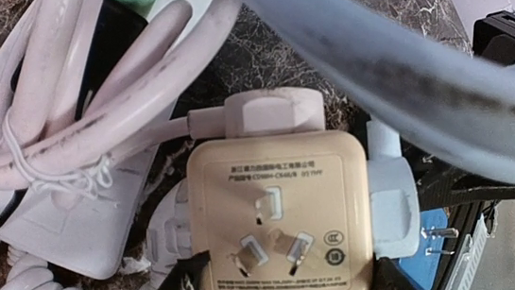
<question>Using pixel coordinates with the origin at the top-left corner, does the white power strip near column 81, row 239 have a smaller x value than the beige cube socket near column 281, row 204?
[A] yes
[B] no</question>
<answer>[A]</answer>
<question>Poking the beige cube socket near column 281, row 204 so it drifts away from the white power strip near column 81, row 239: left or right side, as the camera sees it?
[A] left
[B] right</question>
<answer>[A]</answer>
